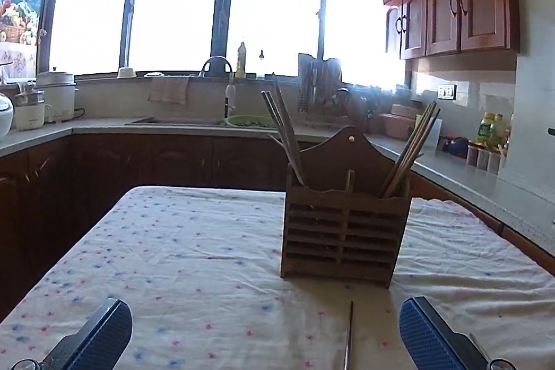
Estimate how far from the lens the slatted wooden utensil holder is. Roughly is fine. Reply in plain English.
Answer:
The estimated depth of the slatted wooden utensil holder from the camera is 0.37 metres.
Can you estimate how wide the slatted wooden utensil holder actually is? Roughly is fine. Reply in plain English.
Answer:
To fit around the slatted wooden utensil holder, the fingers should spread 0.14 metres.
